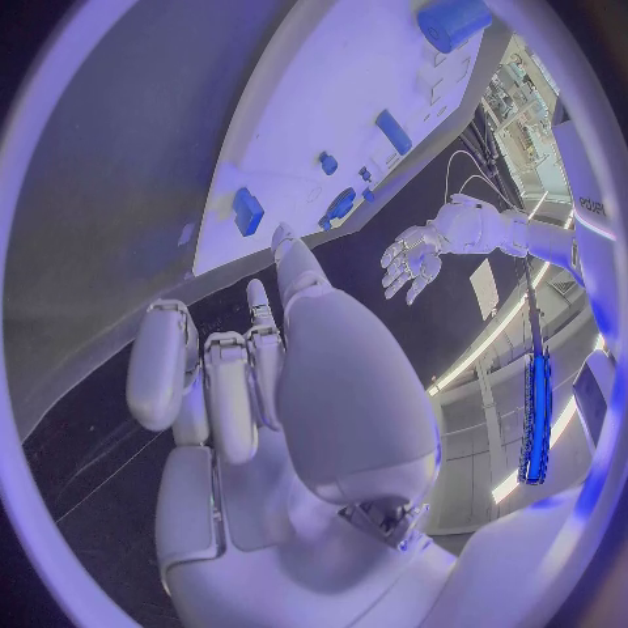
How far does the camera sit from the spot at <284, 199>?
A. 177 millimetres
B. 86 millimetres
A
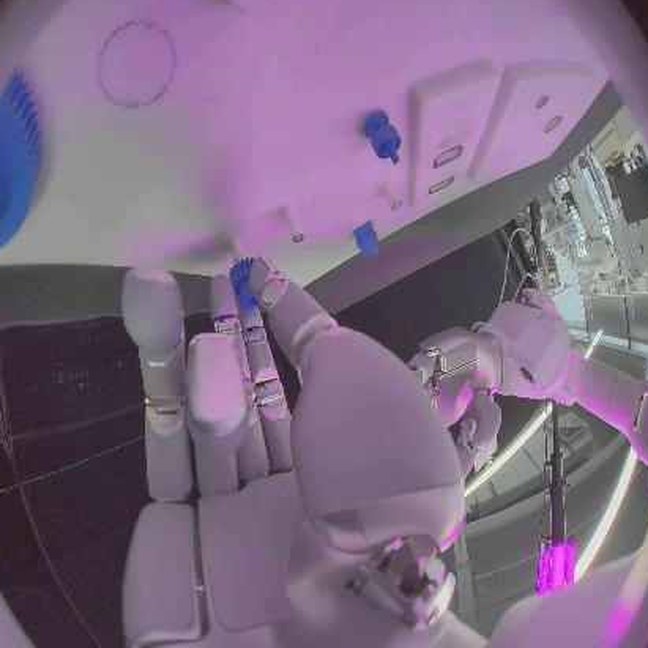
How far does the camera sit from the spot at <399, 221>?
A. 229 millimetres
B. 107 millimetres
A
